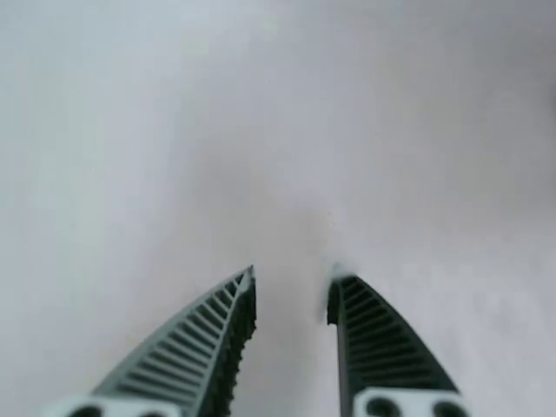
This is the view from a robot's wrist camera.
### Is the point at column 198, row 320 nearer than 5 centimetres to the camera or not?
no

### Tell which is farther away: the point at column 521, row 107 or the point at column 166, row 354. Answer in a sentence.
Depth comparison of the point at column 521, row 107 and the point at column 166, row 354: the farther is the point at column 521, row 107.

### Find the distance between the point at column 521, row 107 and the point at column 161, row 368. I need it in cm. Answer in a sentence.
The distance separating the point at column 521, row 107 and the point at column 161, row 368 is roughly 13.7 centimetres.

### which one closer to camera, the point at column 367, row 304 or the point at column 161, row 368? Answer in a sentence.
Comparing the point at column 367, row 304 with the point at column 161, row 368, the nearer to the camera is the point at column 161, row 368.

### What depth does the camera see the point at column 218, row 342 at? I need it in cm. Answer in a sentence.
The z-distance from the camera to the point at column 218, row 342 is 9.3 centimetres.

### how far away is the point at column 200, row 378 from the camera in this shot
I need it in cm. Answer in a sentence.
The estimated depth of the point at column 200, row 378 from the camera is 8.3 centimetres.

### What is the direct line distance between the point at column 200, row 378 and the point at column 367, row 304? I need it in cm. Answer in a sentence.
The actual distance between the point at column 200, row 378 and the point at column 367, row 304 is close to 4.8 centimetres.

